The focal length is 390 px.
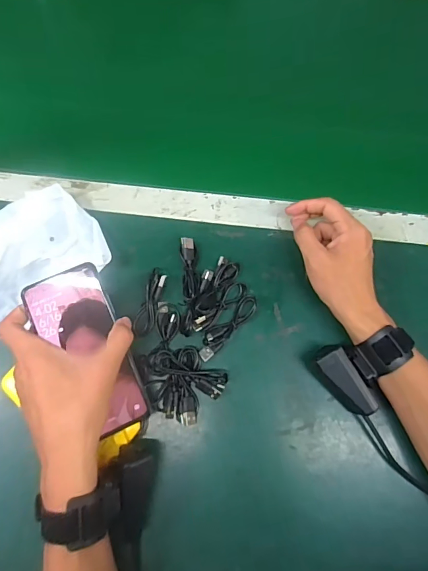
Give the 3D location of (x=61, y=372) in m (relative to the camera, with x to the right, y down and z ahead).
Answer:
(-0.130, 0.070, 0.350)

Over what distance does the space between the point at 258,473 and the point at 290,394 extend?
3.17 inches

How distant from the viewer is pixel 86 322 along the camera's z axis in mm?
392

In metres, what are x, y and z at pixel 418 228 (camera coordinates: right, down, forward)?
(0.246, -0.072, 0.473)

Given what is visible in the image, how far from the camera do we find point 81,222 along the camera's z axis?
0.464 m

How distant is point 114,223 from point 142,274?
7.2 cm

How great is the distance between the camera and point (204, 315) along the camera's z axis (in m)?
0.438

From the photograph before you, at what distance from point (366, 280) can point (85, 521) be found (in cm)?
31.8

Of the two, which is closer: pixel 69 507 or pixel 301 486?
pixel 69 507

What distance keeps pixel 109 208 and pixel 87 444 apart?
261 millimetres

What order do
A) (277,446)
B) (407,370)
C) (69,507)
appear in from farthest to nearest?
(277,446)
(407,370)
(69,507)

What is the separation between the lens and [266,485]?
0.420 m

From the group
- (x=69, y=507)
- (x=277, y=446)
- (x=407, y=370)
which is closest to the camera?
(x=69, y=507)

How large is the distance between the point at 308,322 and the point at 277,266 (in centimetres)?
7.0

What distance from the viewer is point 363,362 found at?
404 mm

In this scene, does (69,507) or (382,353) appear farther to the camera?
(382,353)

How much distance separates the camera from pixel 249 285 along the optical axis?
17.82 inches

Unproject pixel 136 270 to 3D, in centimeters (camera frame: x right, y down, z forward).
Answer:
(-9.1, -2.1, 46.5)

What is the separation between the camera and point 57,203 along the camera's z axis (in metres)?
0.453

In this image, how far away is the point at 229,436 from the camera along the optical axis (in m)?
0.429

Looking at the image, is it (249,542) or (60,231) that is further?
(60,231)

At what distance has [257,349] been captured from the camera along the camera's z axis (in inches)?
17.40

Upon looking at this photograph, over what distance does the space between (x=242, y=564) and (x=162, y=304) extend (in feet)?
0.815
